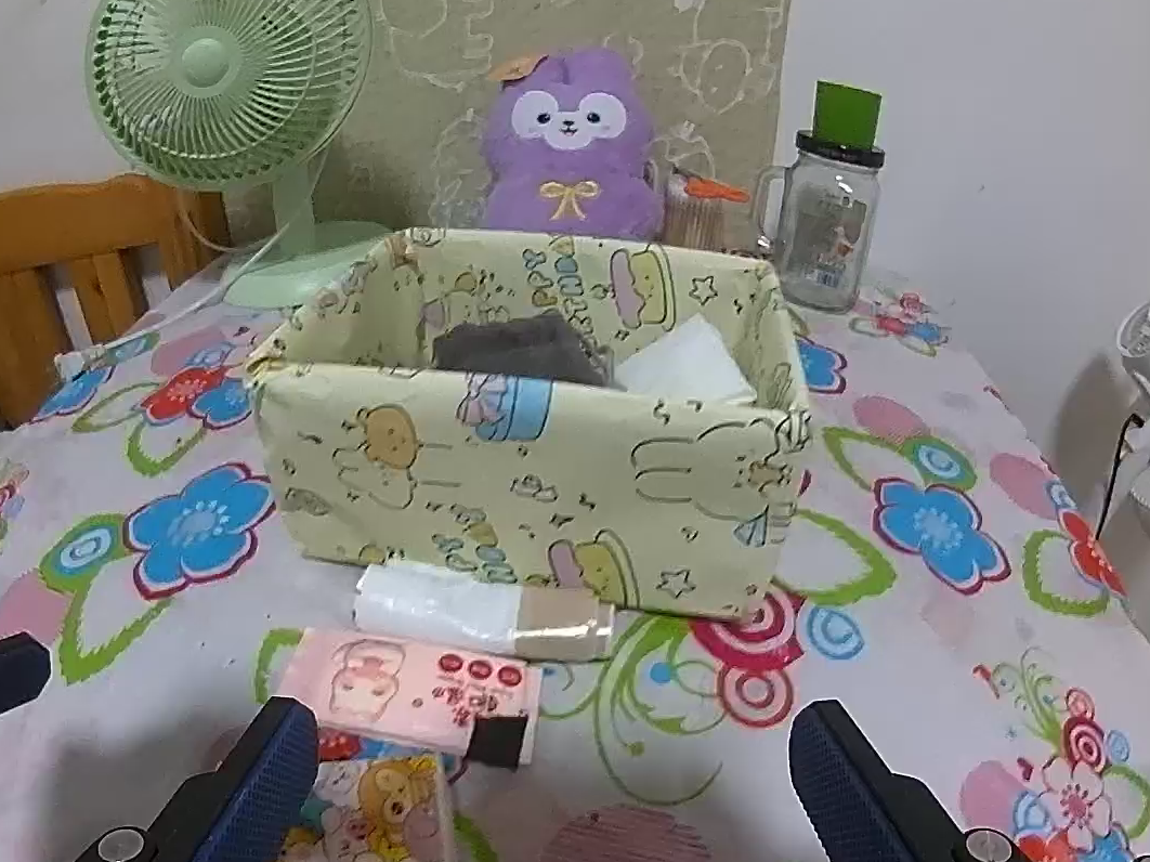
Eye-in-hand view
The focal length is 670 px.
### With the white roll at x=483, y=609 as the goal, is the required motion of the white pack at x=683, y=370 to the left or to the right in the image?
left

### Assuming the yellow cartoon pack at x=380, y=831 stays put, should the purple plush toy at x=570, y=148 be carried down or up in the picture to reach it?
down

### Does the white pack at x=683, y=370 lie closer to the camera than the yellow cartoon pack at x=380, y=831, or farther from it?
farther

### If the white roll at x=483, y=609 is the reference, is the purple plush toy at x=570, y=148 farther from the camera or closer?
farther

